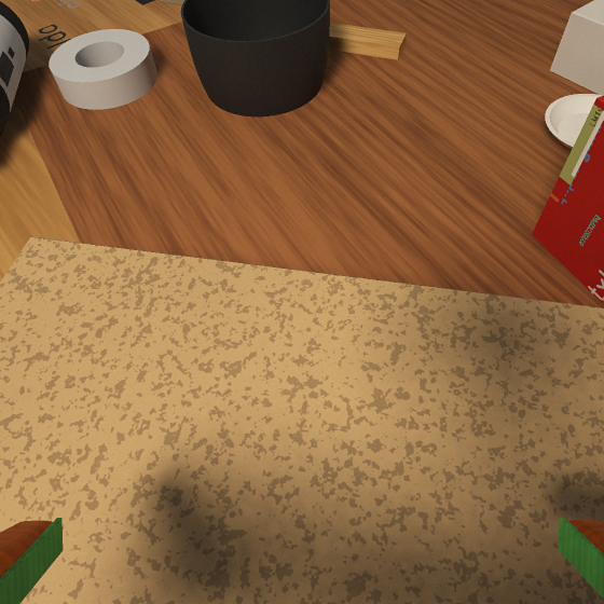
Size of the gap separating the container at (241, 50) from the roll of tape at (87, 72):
3.1 cm
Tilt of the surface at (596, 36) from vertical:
0 deg
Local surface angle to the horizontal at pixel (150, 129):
0 deg
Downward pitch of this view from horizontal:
55 deg
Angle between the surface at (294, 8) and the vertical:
3 deg
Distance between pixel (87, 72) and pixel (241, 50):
11.0 cm
